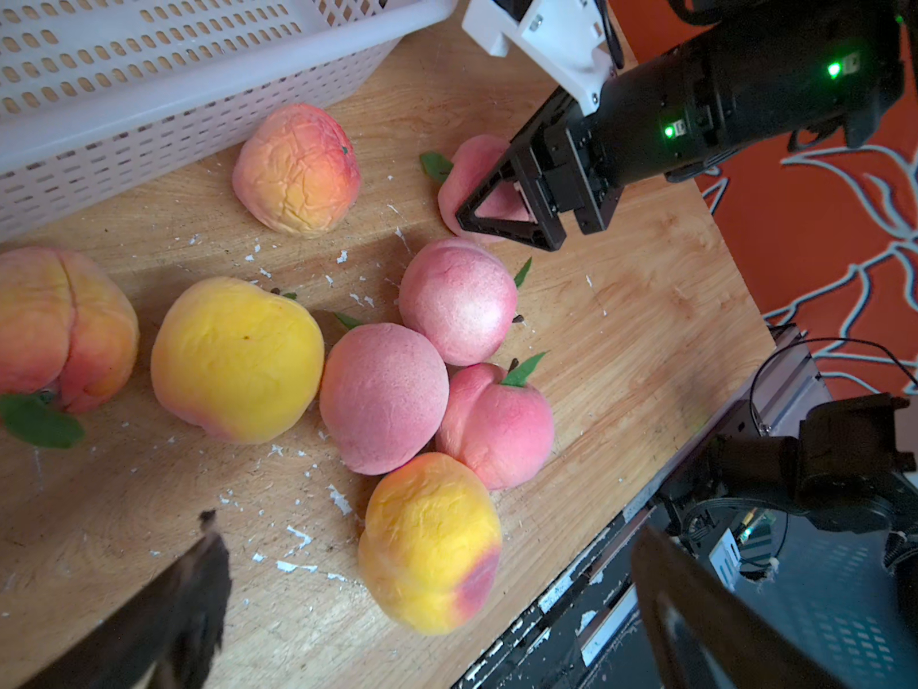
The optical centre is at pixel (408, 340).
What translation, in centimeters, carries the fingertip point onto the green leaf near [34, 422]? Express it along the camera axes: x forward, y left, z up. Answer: (6.4, 15.9, 1.6)
